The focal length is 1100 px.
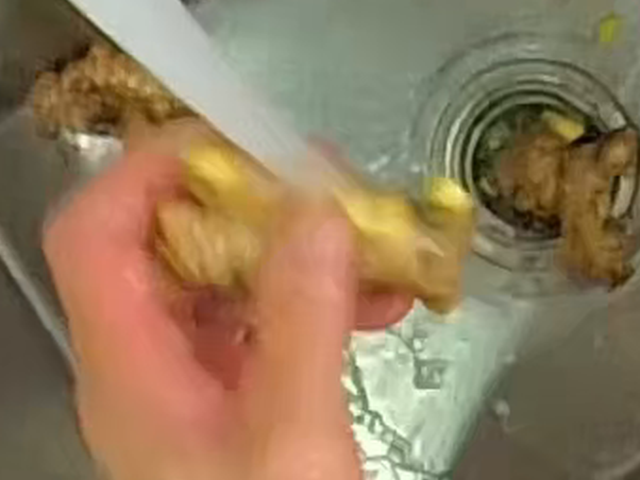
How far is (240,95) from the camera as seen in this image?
60.1cm

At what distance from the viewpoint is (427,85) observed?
1.923 ft

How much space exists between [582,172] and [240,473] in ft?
1.18

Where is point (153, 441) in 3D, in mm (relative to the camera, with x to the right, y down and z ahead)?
(-36, 45, 256)

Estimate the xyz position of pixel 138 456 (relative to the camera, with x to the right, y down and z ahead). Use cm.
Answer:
(-3.9, 4.9, 25.8)

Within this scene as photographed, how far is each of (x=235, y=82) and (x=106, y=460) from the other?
0.36 metres

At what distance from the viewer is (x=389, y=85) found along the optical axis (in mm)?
589

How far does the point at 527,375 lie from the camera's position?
0.58 m

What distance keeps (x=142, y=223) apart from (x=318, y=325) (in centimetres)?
4.7

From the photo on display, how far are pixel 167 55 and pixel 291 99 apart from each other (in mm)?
67

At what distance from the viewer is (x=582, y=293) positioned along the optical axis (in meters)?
0.57

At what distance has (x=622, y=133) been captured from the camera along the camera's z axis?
1.857 ft

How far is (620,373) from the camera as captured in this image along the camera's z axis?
564 mm

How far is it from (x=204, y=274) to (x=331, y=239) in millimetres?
32

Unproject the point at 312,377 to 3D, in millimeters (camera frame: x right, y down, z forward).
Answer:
(-1, 31, 254)

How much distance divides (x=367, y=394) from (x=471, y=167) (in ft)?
0.44

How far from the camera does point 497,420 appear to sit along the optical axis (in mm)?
582

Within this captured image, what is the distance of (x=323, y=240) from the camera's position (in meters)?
0.26
